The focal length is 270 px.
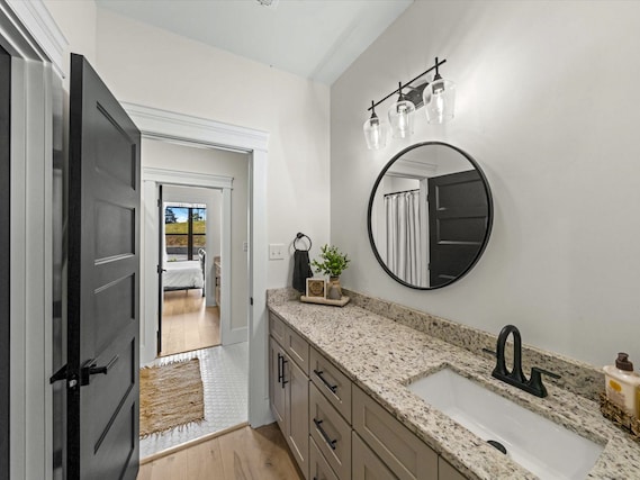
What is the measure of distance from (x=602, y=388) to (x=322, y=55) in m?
2.30

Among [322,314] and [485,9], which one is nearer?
[485,9]

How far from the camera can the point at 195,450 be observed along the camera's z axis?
177 centimetres

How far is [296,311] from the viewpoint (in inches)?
71.6

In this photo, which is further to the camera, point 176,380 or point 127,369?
point 176,380

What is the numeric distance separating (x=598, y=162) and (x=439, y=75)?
753 millimetres

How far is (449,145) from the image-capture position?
1293mm

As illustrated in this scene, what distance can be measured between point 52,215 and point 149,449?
1666 millimetres

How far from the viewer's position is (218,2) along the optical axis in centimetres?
152

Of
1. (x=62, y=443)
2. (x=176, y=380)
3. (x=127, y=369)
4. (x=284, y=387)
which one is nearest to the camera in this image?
(x=62, y=443)

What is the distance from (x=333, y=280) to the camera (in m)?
2.03

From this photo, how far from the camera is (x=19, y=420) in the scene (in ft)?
3.09

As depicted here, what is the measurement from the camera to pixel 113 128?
1228 mm

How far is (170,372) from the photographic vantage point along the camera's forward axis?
273cm

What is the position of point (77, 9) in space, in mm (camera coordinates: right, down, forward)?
(-1144, -1087, 1272)

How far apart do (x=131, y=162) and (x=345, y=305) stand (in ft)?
5.30

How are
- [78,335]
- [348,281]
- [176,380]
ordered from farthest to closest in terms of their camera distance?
[176,380] > [348,281] > [78,335]

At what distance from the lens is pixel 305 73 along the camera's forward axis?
215cm

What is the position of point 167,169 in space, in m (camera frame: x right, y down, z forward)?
(-1.76, -0.81, 3.08)

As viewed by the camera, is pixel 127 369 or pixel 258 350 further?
pixel 258 350

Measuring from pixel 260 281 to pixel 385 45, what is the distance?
72.2 inches

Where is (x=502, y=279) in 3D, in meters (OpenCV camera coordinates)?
(0.77, 0.17, 1.10)

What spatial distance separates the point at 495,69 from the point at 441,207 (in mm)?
617
